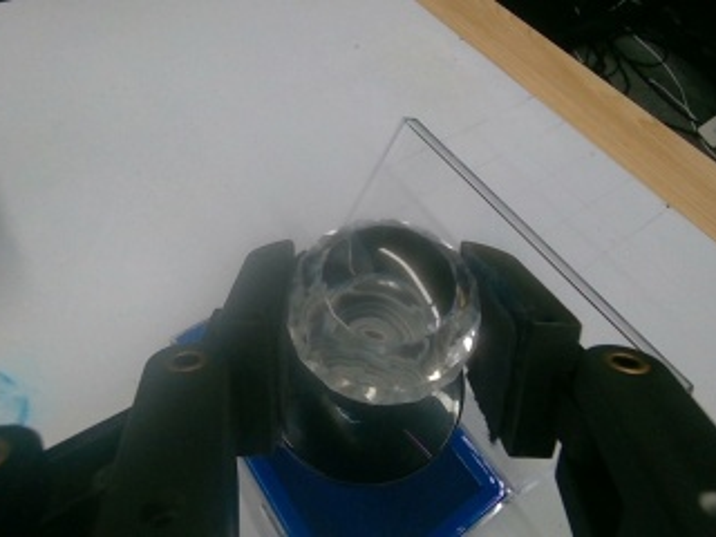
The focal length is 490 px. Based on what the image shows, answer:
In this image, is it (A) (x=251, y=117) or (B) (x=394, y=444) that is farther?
(A) (x=251, y=117)

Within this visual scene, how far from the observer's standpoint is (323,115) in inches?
12.82

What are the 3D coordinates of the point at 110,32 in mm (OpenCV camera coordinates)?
(-179, -171, 341)

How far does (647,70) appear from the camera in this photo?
5.330ft

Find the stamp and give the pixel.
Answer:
(379, 336)

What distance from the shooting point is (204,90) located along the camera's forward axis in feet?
1.06

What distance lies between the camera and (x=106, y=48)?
1.089ft

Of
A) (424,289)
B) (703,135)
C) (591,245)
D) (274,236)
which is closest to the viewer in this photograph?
(424,289)

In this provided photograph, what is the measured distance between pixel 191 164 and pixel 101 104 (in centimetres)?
7.9

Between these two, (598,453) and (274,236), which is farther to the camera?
(274,236)

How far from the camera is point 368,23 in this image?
15.30 inches

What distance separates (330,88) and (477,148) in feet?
0.36

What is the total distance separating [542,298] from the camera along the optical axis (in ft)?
0.27

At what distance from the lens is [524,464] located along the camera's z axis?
22.2cm

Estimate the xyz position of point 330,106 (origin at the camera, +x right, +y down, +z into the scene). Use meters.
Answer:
(-0.019, -0.111, 0.332)

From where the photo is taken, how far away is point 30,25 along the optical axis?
33.3 cm

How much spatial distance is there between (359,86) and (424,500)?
0.889 ft

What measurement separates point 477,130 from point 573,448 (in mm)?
295
